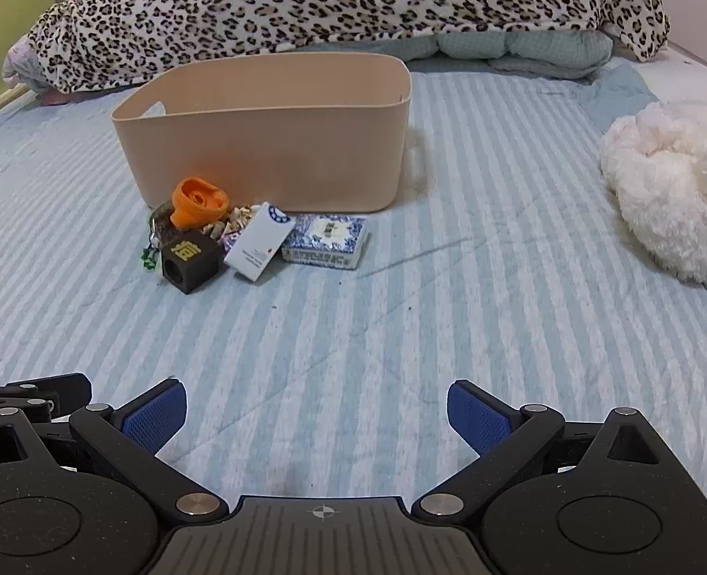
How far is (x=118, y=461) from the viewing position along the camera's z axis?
0.063m

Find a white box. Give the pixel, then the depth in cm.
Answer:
[260,241], 31.7 cm

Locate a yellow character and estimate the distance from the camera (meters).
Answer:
(191, 262), 0.305 meters

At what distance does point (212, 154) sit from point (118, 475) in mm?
327

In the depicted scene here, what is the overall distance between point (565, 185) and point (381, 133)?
229 millimetres

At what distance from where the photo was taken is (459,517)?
0.056m

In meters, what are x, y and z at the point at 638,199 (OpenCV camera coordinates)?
(0.251, -0.076, 0.294)

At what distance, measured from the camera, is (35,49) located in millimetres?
641

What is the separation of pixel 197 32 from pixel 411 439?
0.794 m

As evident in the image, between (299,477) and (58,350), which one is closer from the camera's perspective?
(299,477)

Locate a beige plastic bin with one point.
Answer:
(263, 132)

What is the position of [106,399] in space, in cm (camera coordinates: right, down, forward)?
(-17.3, 7.9, 24.6)

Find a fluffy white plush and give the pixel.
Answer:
(679,191)

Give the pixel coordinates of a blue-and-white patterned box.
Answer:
(325, 240)

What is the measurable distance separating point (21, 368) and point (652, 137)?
2.088 feet

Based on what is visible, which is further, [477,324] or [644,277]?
[644,277]

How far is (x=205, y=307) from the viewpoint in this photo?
12.04 inches

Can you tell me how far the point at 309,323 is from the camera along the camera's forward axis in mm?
293

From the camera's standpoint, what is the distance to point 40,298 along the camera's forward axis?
0.314 meters

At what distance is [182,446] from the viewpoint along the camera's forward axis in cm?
22.8

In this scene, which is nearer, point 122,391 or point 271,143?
point 122,391

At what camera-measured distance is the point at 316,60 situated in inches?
17.83
